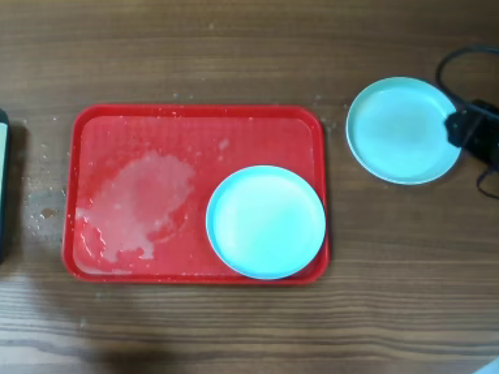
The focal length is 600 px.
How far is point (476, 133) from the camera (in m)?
0.779
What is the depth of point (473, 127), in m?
0.777
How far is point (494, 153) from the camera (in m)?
0.767
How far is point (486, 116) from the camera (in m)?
0.773
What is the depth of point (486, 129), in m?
0.780
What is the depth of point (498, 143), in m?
0.758
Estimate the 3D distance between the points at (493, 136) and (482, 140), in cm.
1.6
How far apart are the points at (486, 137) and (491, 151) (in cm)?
2.2
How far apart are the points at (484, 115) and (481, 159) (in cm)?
6.0
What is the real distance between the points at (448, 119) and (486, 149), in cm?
9.5
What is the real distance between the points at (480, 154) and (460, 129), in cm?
4.2
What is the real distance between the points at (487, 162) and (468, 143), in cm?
4.2
